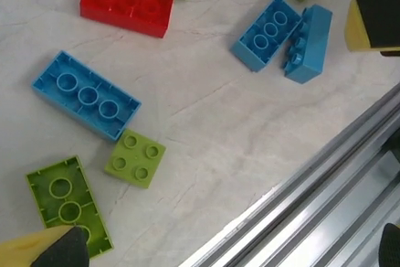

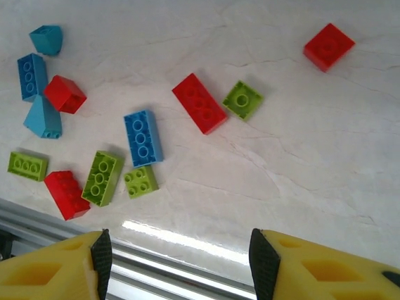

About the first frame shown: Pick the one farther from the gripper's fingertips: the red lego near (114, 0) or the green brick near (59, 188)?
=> the red lego
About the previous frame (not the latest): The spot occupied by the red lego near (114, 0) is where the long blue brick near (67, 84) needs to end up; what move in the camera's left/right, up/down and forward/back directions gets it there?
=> 24 mm to the right, 63 mm up, 23 mm forward
